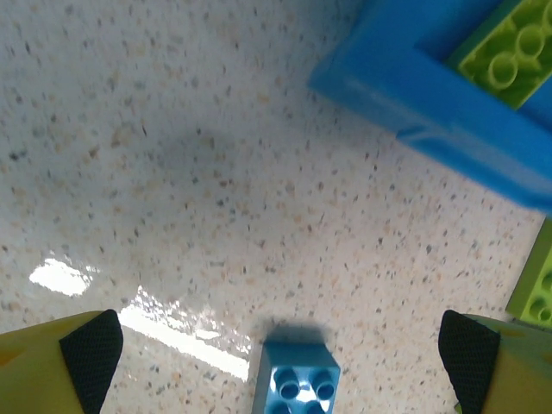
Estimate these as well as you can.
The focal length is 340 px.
To slide the green lego near (504, 56) toward the blue brick near (297, 377), which way do I push it, left or right, from the camera's view?
1. left
2. right
-> 1.
If this image were projected onto a thin screen and watched from in front of the screen, would the blue brick near (297, 377) appear to the right or left of the green lego near (504, 56)?
1. right
2. left
-> 2.
Reading the image from its top edge downward, does the blue brick near (297, 377) come before the green lego near (504, 56)?
1. no
2. yes
-> 1.
